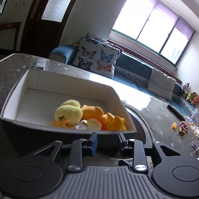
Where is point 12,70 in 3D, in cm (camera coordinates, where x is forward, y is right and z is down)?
(36.2, -36.2, -12.9)

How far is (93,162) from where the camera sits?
21.7 centimetres

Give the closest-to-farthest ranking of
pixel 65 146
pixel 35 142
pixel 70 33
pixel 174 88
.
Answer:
1. pixel 65 146
2. pixel 35 142
3. pixel 70 33
4. pixel 174 88

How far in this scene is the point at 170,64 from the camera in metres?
2.48

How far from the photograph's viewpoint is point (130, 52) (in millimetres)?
2071

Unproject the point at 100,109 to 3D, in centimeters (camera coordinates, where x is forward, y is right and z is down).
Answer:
(28.5, 0.2, 2.5)

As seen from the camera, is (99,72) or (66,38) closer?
(99,72)

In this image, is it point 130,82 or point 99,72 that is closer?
point 99,72

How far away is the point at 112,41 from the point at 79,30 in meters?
0.75

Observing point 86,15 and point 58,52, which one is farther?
point 86,15

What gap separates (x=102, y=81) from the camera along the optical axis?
559mm

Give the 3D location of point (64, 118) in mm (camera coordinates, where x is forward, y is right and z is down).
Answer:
(223, -71, 37)

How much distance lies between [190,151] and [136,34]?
2.67 metres

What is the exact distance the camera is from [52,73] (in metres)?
0.30

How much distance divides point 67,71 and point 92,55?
113.4cm

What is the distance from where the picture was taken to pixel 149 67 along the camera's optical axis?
1.89m

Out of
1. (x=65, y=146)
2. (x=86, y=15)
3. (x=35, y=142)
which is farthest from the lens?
(x=86, y=15)

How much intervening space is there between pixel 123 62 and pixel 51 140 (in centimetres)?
185.2

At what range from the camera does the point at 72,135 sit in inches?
7.21

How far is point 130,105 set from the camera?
47.6 centimetres

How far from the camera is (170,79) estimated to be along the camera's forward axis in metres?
1.87

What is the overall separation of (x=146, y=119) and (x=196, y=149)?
352 millimetres

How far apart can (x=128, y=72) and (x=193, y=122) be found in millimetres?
1459
